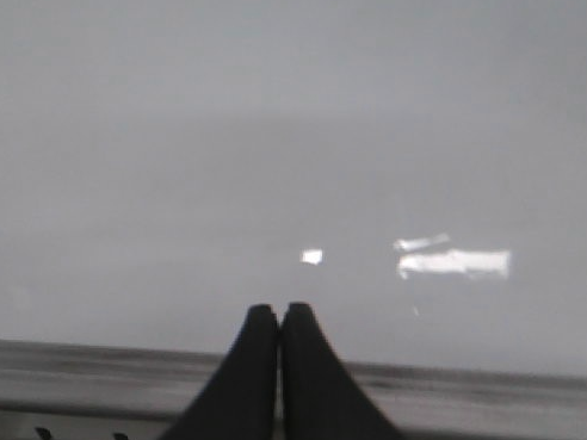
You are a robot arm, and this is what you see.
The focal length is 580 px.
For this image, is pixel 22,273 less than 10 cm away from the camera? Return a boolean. false
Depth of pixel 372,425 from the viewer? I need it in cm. 7.4 cm
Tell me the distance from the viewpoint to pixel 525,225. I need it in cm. 16.7 cm
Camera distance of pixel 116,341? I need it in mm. 180 mm
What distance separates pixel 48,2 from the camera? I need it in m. 0.180 m
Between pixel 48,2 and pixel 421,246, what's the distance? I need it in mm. 137 mm
